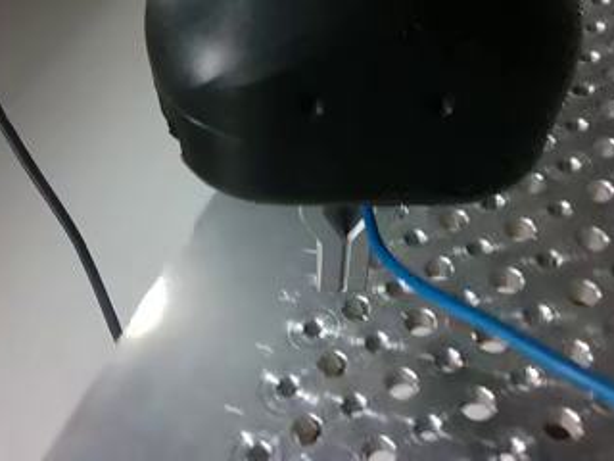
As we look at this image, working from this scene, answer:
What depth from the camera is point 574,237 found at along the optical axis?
0.178 m

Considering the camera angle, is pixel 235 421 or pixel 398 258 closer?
pixel 235 421

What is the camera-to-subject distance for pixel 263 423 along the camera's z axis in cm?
16.1

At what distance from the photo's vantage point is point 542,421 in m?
0.145

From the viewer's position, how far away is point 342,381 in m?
0.164

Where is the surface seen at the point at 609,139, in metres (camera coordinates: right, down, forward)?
(0.102, -0.031, 0.200)

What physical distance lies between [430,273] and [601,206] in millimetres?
57

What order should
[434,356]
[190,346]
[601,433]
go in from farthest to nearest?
[190,346]
[434,356]
[601,433]

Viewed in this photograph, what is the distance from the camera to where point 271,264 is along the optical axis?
19.8cm

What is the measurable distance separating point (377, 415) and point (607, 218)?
0.093 meters

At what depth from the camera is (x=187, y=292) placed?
0.648 ft

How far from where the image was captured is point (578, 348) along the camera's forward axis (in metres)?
0.155

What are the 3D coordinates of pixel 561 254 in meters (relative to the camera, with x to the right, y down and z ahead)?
(0.076, 0.007, 0.175)

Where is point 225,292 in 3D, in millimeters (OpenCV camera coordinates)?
(-27, 21, 194)

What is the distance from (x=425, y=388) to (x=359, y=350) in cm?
2.2

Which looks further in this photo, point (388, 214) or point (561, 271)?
point (388, 214)

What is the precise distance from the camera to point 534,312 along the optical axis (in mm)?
165

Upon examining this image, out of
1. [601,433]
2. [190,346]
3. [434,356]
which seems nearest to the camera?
[601,433]

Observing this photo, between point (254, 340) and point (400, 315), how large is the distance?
45 mm

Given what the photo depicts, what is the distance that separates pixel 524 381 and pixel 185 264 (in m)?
0.117

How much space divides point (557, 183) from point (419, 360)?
78mm

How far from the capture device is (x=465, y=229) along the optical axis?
0.188 metres

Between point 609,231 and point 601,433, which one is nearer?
point 601,433
